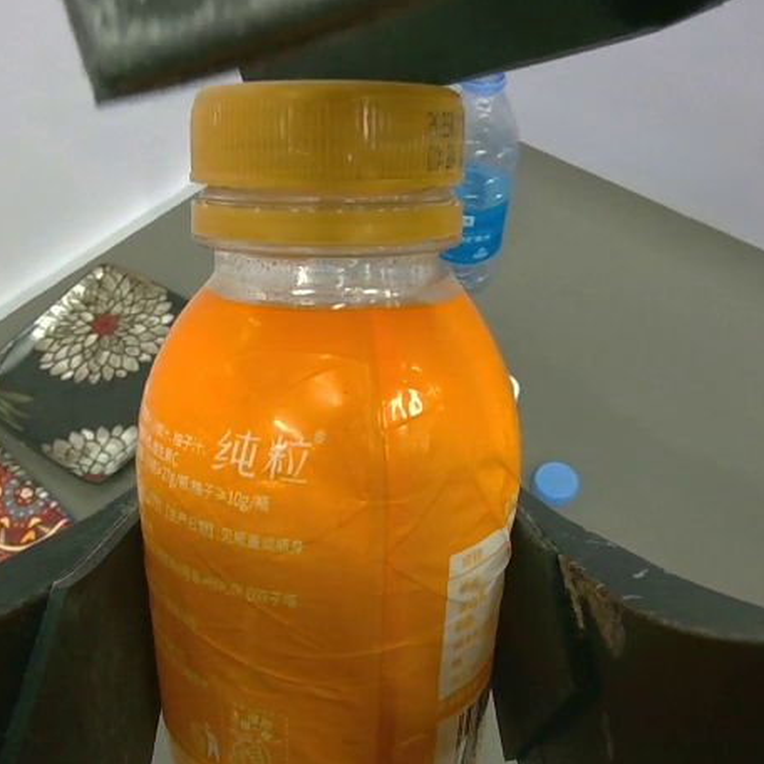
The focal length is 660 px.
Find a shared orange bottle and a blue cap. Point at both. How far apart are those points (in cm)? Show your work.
Shared orange bottle: pixel (327, 468), depth ~ 8.2 cm
Blue cap: pixel (555, 478), depth ~ 50.6 cm
Gap in the image plane ~ 18.7 cm
Depth gap = 50.6 - 8.2 = 42.4 cm
Distance = sqrt(gap in the image plane**2 + depth gap**2) = sqrt(18.7**2 + 42.4**2) = 46.3 cm
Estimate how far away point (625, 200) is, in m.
0.695
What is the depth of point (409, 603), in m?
0.074
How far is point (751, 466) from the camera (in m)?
0.509
